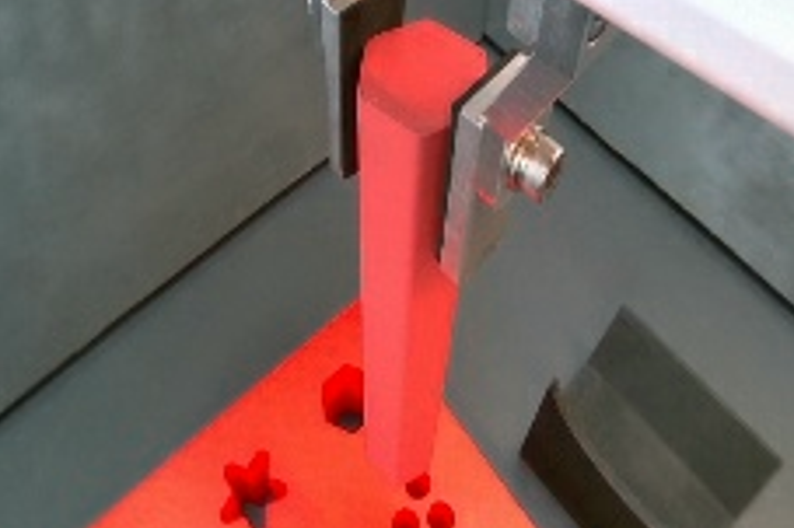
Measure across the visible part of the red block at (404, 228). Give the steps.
Physical span ≈ 14.8 cm
Edges: (376, 464), (429, 23)
Span in pixels = √((429 - 376)² + (464 - 23)²) = 444 px
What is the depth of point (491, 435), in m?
0.380
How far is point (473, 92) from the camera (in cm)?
11.9
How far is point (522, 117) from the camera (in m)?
0.112
